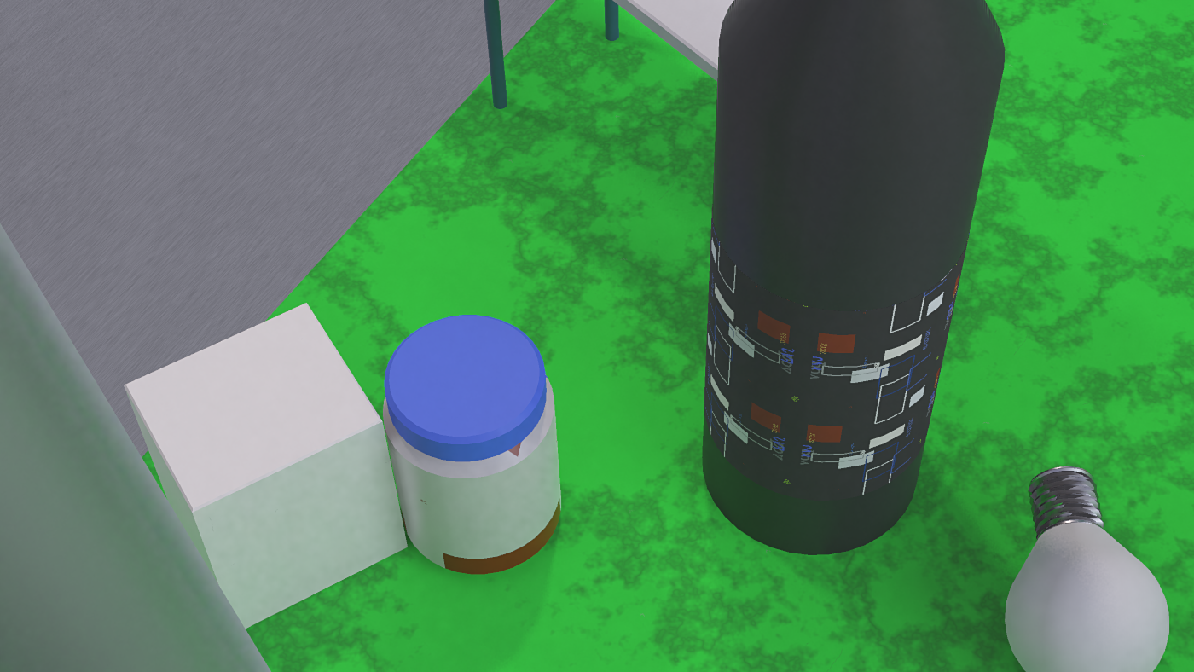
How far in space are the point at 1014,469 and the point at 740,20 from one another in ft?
0.893

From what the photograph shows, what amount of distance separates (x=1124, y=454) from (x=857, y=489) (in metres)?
0.133

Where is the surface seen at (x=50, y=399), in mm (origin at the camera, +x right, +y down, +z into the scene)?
(-89, 10, 301)

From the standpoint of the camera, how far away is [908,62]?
53.3cm

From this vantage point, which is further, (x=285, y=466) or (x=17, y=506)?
(x=285, y=466)

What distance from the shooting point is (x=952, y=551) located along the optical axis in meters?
0.726

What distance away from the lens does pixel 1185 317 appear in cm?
79.5

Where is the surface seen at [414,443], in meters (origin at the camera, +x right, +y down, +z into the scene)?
(-0.065, 0.038, 0.661)

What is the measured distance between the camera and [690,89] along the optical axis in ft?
2.908

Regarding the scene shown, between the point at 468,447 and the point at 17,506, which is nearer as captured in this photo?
the point at 17,506

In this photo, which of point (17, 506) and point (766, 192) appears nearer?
point (17, 506)

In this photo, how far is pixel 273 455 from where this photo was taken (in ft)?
2.146

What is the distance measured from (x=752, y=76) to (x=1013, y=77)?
371 mm

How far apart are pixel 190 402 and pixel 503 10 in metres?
1.393

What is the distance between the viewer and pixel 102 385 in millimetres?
1709

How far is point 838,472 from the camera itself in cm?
68.0

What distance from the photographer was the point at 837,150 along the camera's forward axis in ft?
1.788
